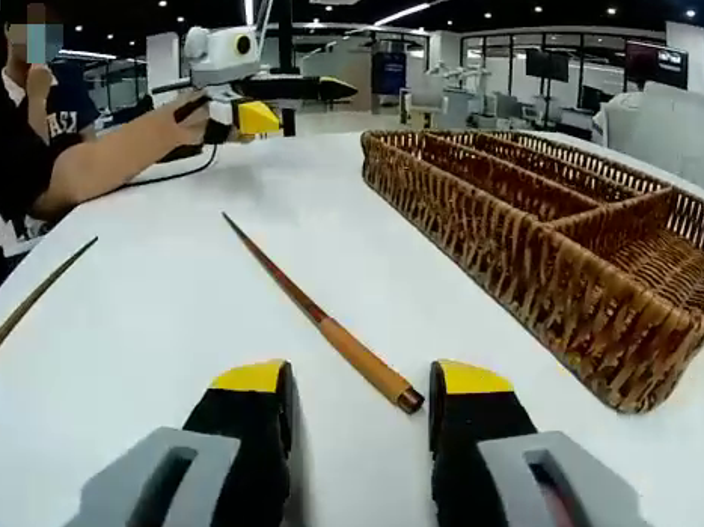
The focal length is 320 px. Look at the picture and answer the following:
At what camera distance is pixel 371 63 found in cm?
504.2

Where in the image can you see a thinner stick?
(14, 321)

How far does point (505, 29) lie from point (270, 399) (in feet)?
22.26

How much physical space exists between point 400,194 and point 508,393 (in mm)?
202

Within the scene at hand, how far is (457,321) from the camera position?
0.15 metres

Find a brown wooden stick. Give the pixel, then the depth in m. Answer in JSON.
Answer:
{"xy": [309, 306], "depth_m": 0.163}

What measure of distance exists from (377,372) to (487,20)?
6.79 metres

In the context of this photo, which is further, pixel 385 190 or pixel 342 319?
pixel 385 190

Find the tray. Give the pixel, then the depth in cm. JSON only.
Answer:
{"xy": [564, 276], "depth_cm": 11.5}

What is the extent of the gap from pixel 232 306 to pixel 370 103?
6.07 meters

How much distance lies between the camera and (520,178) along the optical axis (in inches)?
8.83

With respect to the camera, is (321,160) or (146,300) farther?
(321,160)

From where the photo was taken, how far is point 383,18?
4711mm

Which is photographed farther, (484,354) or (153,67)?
(153,67)

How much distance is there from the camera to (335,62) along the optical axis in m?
5.11

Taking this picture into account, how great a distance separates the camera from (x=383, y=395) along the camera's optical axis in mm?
120

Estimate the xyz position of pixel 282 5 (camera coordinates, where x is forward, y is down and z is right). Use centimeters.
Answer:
(59.9, -64.7, -18.3)

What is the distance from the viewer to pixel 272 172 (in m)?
0.39

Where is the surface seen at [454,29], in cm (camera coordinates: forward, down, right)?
(477.2, -451.9, 203.3)

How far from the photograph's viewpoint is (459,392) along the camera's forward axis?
9.2cm
